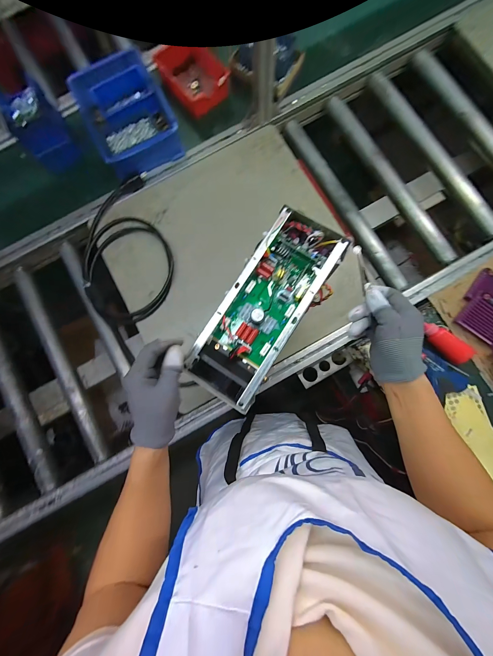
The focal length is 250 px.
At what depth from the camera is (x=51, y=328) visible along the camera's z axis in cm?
71.0

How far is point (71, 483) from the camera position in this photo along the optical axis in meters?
0.601

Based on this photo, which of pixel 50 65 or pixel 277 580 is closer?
pixel 277 580

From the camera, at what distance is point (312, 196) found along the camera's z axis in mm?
672

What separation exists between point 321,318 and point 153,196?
0.611m

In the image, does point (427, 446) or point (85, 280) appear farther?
point (85, 280)

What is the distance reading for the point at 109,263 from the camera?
67.3cm

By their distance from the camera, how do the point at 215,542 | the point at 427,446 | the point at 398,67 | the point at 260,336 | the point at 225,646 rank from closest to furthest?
1. the point at 225,646
2. the point at 215,542
3. the point at 427,446
4. the point at 260,336
5. the point at 398,67

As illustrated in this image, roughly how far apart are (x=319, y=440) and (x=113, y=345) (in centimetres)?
57.0

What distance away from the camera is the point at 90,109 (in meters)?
0.670

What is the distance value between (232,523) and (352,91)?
3.661ft

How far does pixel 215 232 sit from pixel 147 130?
13.17 inches

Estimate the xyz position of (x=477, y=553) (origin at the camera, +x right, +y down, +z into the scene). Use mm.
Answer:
(176, 172, 188)

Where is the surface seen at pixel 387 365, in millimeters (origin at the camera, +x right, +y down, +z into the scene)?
(180, 48, 315)

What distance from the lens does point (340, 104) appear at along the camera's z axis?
72.7 cm

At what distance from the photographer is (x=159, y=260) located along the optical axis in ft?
2.172

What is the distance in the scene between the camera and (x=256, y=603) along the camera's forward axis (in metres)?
0.153

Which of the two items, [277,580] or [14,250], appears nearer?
[277,580]

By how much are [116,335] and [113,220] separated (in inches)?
12.59

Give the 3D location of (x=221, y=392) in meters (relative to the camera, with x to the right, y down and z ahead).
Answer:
(-0.043, 0.108, 0.412)

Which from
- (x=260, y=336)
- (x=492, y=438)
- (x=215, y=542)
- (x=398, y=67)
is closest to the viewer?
(x=215, y=542)

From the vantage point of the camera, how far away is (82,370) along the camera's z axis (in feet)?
2.863

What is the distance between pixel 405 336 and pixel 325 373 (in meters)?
0.378
